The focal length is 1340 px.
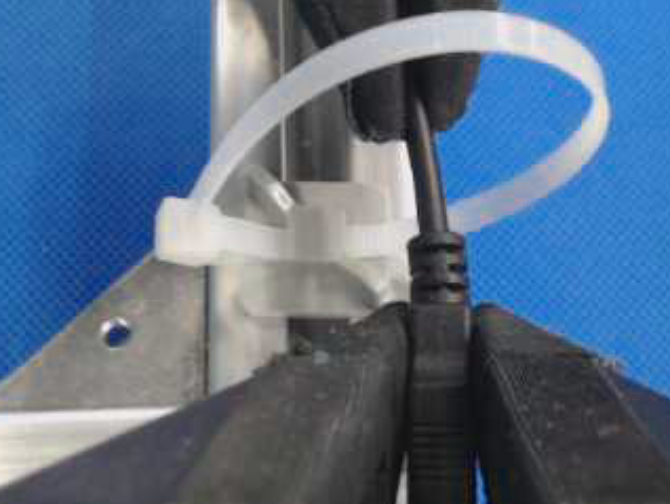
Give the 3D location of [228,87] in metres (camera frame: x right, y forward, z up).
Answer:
(-0.015, 0.198, 0.024)

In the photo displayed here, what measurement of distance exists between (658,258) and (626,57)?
38 millimetres

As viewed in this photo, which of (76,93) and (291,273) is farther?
(76,93)

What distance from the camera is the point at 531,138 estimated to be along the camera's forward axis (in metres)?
0.22

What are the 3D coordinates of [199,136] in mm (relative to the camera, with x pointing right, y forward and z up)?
(-22, 221, 19)

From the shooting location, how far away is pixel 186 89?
0.23 meters

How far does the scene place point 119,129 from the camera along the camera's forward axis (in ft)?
0.73

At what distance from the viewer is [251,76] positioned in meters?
0.20

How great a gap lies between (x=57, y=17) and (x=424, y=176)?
8.9 cm

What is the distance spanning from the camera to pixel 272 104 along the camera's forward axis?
153mm

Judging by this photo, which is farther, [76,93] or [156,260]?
[76,93]

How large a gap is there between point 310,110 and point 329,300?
0.03m

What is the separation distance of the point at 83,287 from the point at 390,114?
70 millimetres

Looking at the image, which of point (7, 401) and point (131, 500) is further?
point (7, 401)

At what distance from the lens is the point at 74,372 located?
0.596 ft

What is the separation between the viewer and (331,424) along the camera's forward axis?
0.326 ft

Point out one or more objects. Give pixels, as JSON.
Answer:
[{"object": "wire", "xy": [428, 203]}]

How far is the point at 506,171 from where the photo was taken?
0.726 feet
